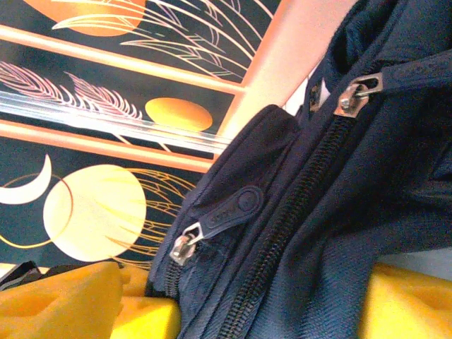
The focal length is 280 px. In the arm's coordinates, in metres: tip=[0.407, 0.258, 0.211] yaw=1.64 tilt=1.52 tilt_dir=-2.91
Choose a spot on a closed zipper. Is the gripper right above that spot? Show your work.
Closed zipper: pixel (282, 233)
Spot straight below the gripper: (320, 289)
Error right in the picture ≈ 0.000 m
Error up in the picture ≈ 0.024 m
Picture right, in the arm's axes = (cos(yaw), sin(yaw)) = (cos(1.64), sin(1.64)) = (-0.069, 0.998)
Picture up, in the arm's axes = (-sin(yaw), cos(yaw)) = (-0.998, -0.069)
Move = error right × picture right + error up × picture up = 0.000 × (-0.069, 0.998) + 0.024 × (-0.998, -0.069) = (-0.024, -0.002) m
Goal = tip + move = (0.407, 0.258) + (-0.024, -0.002) = (0.383, 0.256) m
Length of the move = √((-0.024)² + (-0.002)²) = 0.024 m
Lined up (within 0.02 m)? 0.024 ≥ 0.02, so no
